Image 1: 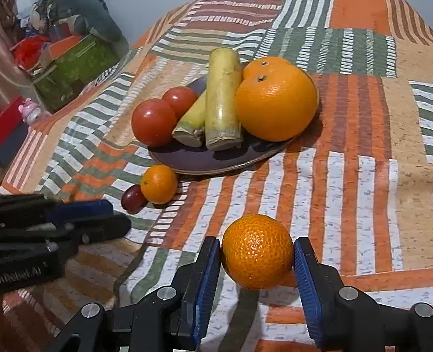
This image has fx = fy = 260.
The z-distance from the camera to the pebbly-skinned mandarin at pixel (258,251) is 10.2 centimetres.
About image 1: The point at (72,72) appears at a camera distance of 124.7 centimetres.
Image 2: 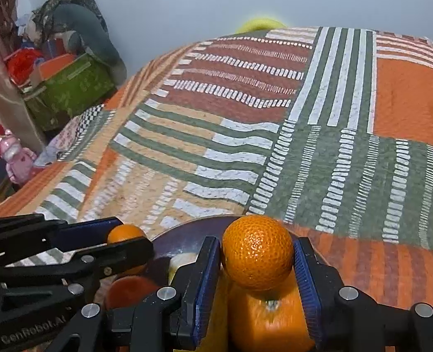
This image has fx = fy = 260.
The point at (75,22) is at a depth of 108.0 centimetres.
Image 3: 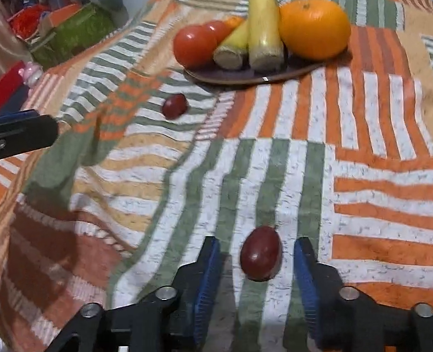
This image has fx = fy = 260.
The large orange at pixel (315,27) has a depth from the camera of 18.0 centimetres.
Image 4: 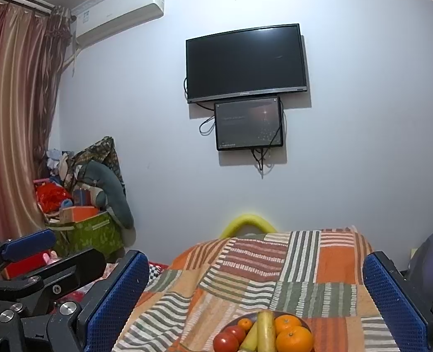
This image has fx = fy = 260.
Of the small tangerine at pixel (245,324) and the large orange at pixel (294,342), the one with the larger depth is the small tangerine.
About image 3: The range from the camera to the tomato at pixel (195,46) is 24.1 centimetres.
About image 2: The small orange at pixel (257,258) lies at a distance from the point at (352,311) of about 4.7 centimetres.
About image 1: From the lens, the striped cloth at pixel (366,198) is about 16.1 centimetres away.
